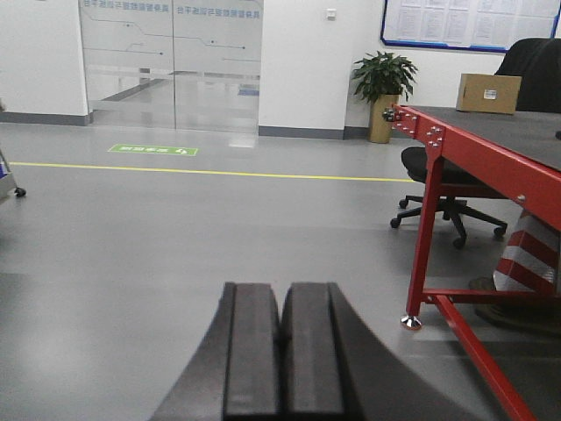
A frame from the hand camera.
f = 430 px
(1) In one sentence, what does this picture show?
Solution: It shows a wide grey floor in an indoor workspace, with a red-framed table holding a cardboard box on the right and dark gripper fingers at the bottom.
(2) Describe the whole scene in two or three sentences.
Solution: A large indoor space has a smooth grey floor crossed by a yellow line, with white walls and glass panels at the back. On the right, a red-framed table with a dark top holds a cardboard box, and black wheeled chairs and a potted plant are nearby. Two dark gripper fingers reach up from the bottom edge of the photo.
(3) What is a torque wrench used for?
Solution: It is used to tighten a bolt or nut to a set torque.
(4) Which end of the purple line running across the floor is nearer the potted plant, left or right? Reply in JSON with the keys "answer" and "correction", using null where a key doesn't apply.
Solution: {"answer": "right", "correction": "The line across the floor is yellow, not purple."}
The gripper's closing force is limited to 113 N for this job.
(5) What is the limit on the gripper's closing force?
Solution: The closing force is limited to 113 N.
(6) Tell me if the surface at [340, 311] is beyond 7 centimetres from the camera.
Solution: yes
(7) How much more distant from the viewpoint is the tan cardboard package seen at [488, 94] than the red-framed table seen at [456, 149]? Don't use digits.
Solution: forty-two centimetres
